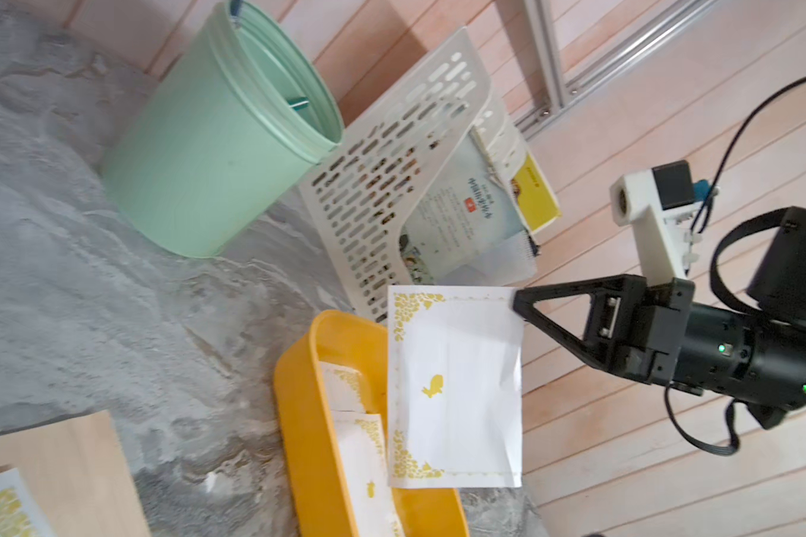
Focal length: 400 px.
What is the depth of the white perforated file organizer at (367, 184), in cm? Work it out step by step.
Real size ≈ 26.9 cm
Edges: (332, 262), (491, 82)
Apparent size = √((491 − 332)² + (262 − 82)²) = 240 px
Distance = focal length × real size ÷ apparent size = 400 × 26.9 ÷ 240 = 44.8 cm
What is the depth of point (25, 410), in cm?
20.6
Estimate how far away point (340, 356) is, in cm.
40.6
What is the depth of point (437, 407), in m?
0.309
